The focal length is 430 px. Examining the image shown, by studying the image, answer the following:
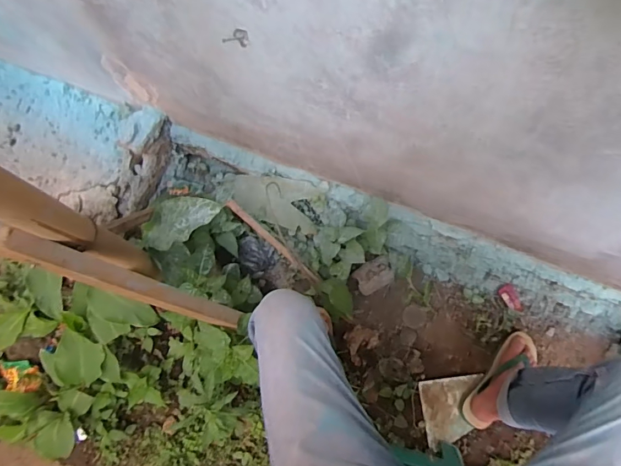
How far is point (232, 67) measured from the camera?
777 millimetres

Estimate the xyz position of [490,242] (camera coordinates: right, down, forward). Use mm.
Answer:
(453, 23, 1077)

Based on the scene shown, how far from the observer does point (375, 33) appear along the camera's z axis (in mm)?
552

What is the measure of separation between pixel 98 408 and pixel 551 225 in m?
1.119

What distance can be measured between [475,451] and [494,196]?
0.640 metres

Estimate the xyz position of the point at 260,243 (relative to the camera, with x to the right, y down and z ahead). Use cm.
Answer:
(-14.1, 2.9, 119.8)

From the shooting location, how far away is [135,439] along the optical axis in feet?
3.635

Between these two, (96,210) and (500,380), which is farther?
(96,210)

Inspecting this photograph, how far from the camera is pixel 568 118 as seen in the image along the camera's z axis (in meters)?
0.551

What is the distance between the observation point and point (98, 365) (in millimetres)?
1002

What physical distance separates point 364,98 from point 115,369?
84.6cm

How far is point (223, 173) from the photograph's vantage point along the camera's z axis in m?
1.223

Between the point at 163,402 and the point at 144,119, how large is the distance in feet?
2.415

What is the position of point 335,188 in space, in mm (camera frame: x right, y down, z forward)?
(66, -117, 1131)

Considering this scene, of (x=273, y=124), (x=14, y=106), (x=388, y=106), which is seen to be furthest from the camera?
(x=14, y=106)

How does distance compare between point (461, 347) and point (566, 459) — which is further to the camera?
point (461, 347)

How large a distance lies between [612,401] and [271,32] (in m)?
0.719

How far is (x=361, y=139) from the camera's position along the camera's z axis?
821 mm

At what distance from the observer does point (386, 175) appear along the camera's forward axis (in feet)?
3.100

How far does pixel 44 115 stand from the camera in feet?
3.941

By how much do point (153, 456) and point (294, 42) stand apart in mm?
1049

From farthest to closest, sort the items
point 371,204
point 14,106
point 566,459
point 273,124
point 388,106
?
point 14,106 > point 371,204 > point 273,124 > point 388,106 > point 566,459
